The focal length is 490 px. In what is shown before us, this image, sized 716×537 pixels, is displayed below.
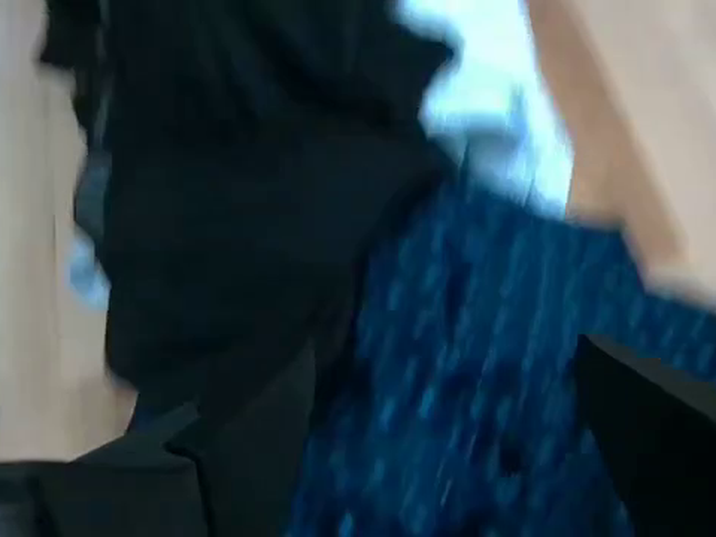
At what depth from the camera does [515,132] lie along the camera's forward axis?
0.245m

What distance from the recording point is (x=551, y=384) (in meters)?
0.205

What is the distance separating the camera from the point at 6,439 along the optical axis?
324 millimetres

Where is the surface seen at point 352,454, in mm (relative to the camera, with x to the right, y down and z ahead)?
(-2, 81, 212)

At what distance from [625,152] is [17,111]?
442 mm

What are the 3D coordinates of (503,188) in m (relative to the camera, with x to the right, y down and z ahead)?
(0.072, -0.039, 0.233)

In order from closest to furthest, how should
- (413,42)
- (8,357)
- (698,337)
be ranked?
(698,337) < (413,42) < (8,357)

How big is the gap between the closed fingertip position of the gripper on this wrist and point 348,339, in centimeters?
11.6

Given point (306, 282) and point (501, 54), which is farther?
point (501, 54)

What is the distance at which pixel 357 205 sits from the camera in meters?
0.221

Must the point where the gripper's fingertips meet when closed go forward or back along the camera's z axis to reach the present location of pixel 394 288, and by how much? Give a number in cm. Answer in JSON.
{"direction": "forward", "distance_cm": 11.5}

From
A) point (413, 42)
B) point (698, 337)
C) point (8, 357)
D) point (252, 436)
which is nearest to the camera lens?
point (252, 436)

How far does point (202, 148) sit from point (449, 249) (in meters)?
0.124

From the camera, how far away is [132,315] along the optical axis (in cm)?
22.5

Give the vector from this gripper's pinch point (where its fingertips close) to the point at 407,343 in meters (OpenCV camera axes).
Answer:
(0.001, 0.015, 0.110)

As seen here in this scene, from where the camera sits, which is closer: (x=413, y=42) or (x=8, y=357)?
(x=413, y=42)

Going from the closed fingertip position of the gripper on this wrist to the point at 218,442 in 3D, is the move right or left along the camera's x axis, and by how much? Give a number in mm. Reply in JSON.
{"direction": "left", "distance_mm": 40}

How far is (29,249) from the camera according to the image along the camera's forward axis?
14.15 inches

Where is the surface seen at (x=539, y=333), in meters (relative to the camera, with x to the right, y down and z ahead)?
(0.082, 0.029, 0.212)

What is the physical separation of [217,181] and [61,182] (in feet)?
0.669

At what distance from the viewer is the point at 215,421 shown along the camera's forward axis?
6.8cm

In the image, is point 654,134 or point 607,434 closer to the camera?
point 607,434

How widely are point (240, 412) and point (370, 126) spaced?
183mm

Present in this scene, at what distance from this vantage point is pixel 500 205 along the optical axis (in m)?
0.231

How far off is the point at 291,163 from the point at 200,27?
0.072m

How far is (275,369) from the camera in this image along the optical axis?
8.6 centimetres

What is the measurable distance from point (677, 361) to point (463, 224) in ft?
0.384
